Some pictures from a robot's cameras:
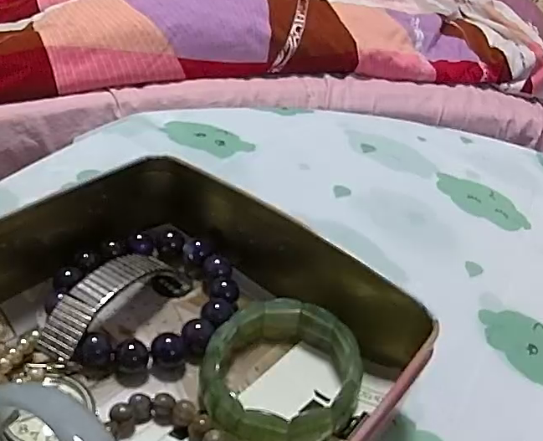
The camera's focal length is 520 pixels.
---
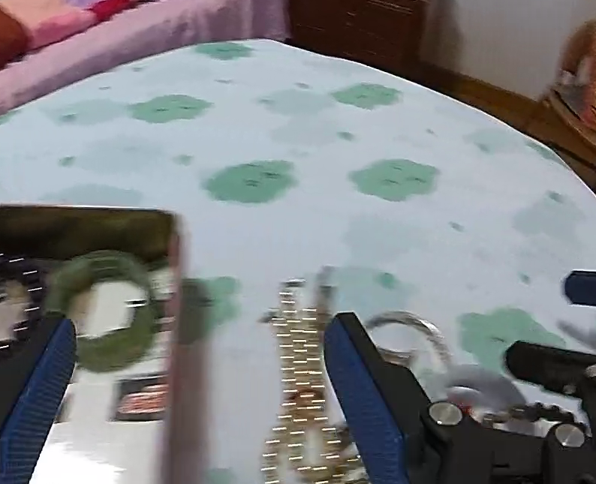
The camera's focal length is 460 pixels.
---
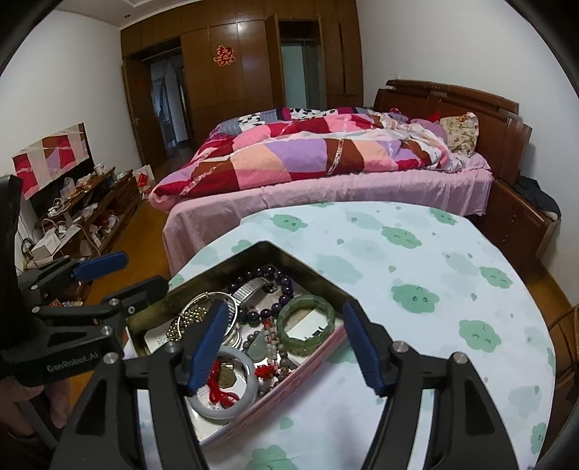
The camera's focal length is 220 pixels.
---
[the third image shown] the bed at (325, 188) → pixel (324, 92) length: 2.707m
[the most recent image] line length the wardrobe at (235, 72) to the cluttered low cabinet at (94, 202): 2.440m
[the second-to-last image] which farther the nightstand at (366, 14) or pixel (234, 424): the nightstand at (366, 14)
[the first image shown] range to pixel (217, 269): 0.223m
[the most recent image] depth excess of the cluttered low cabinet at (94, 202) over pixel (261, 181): 0.474m
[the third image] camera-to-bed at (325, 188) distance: 0.854m
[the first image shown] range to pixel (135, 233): 0.233m
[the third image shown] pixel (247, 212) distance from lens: 0.837m
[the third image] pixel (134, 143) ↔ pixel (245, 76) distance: 1.842m
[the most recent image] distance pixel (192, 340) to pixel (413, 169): 1.205m
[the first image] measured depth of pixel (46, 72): 0.744m
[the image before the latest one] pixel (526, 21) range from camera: 1.531m
